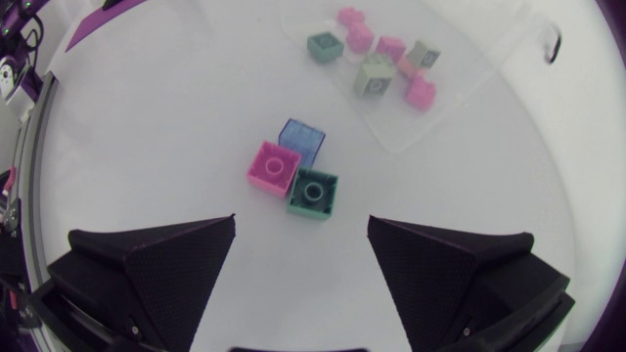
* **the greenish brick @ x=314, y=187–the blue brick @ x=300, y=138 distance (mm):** 38
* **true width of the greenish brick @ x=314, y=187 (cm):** 3
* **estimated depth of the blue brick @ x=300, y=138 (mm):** 166
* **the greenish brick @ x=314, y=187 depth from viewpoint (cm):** 16
